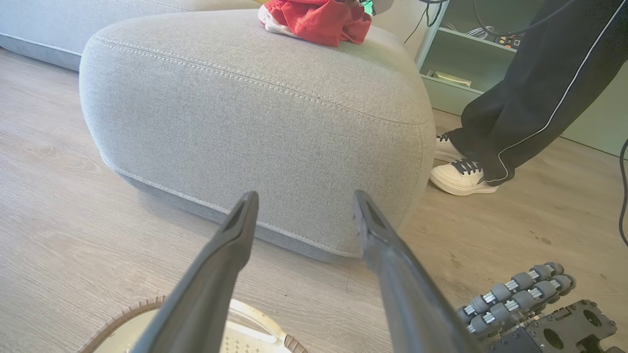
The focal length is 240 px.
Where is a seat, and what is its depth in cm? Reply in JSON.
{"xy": [255, 128], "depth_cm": 30.7}
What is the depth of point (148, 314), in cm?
24.2
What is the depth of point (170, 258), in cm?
44.0
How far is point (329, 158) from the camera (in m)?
0.299
